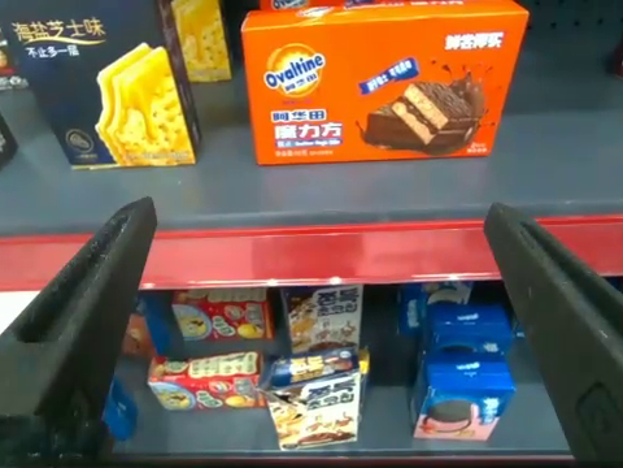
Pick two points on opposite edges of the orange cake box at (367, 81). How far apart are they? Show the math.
Physical span ≈ 16.9 cm
Edge pixels: (248, 87), (512, 75)
Apparent span = √((512 − 248)² + (87 − 75)²) = 264 px
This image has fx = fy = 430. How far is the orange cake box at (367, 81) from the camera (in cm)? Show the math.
Depth = focal length × physical span / apparent span = 430 × 16.9 / 264 = 27.5 cm
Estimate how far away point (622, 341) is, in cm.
8.0
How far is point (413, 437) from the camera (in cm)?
55.4
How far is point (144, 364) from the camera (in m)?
0.626
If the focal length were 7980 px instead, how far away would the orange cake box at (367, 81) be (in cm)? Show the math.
Depth = focal length × physical span / apparent span = 7980 × 16.9 / 264 = 510.8 cm
